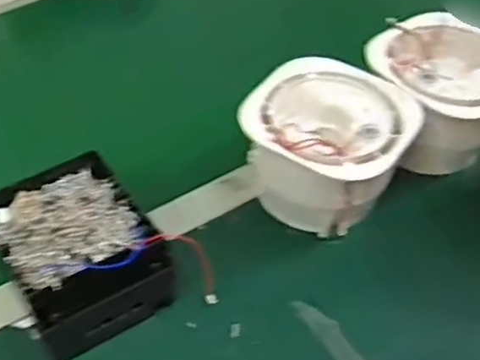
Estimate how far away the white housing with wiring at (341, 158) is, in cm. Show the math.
Edges: (359, 68), (272, 217)
Real span ≈ 15.6 cm
Apparent span = √((359 - 272)² + (217 - 68)²) = 173 px
Focal length ≈ 670 px
Distance from the camera = focal length × real span / apparent span = 670 × 15.6 / 173 = 60.4 cm
